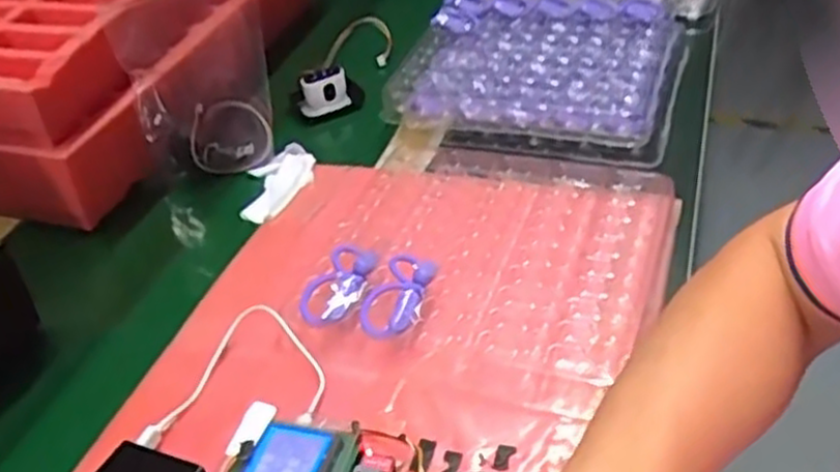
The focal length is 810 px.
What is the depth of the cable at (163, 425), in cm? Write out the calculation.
Opposite edges: (269, 305), (151, 449)
True span ~ 12.9 cm
Apparent span = sqrt((269 - 151)**2 + (449 - 305)**2) = 186 px
Distance from the camera = focal length * true span / apparent span = 810 * 12.9 / 186 = 56.2 cm
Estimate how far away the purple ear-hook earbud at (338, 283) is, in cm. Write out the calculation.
Opposite edges: (366, 249), (310, 324)
True span ~ 7.2 cm
Apparent span = sqrt((366 - 310)**2 + (324 - 249)**2) = 94 px
Distance from the camera = focal length * true span / apparent span = 810 * 7.2 / 94 = 62.0 cm
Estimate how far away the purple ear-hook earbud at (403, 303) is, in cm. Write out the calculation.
Opposite edges: (410, 255), (378, 338)
True span ~ 6.6 cm
Apparent span = sqrt((410 - 378)**2 + (338 - 255)**2) = 89 px
Distance from the camera = focal length * true span / apparent span = 810 * 6.6 / 89 = 60.1 cm
